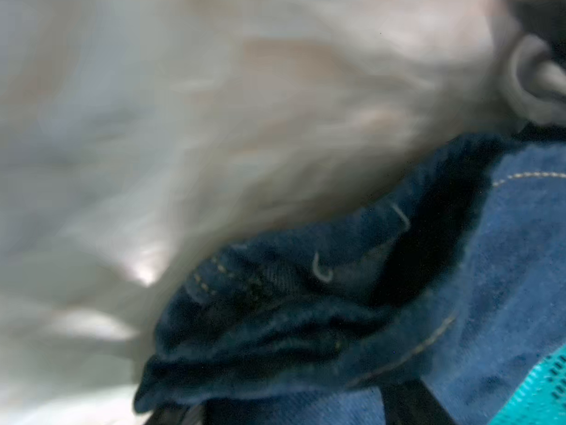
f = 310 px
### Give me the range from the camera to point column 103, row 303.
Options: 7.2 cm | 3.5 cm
7.2 cm

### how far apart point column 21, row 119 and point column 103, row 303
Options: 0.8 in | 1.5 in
1.5 in

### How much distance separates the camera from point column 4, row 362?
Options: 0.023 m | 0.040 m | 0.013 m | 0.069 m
0.069 m

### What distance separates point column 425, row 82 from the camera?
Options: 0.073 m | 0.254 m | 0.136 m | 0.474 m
0.073 m

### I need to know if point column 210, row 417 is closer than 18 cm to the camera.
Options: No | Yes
Yes

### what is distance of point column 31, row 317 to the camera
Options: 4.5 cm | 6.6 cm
6.6 cm

